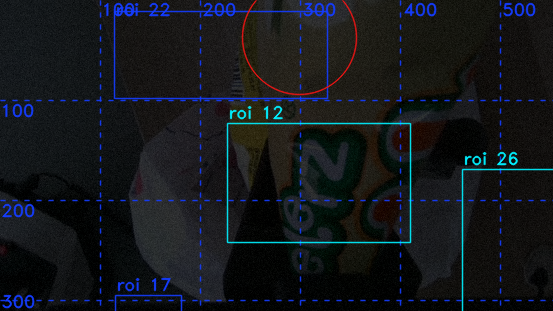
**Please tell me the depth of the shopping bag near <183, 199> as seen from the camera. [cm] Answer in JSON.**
{"result_cm": 16.8}

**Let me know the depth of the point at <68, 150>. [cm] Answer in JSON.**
{"result_cm": 83.6}

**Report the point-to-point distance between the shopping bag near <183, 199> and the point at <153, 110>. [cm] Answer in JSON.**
{"result_cm": 11.1}

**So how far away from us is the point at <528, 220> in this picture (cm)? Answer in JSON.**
{"result_cm": 31.7}

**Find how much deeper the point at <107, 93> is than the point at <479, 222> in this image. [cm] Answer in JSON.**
{"result_cm": 55.2}

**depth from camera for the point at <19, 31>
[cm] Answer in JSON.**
{"result_cm": 82.1}

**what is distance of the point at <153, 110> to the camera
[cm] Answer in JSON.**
{"result_cm": 24.3}

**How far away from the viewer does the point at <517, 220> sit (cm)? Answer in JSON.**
{"result_cm": 31.4}

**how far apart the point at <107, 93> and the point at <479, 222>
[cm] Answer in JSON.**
{"result_cm": 96.0}

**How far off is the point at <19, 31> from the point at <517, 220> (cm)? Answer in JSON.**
{"result_cm": 122.7}

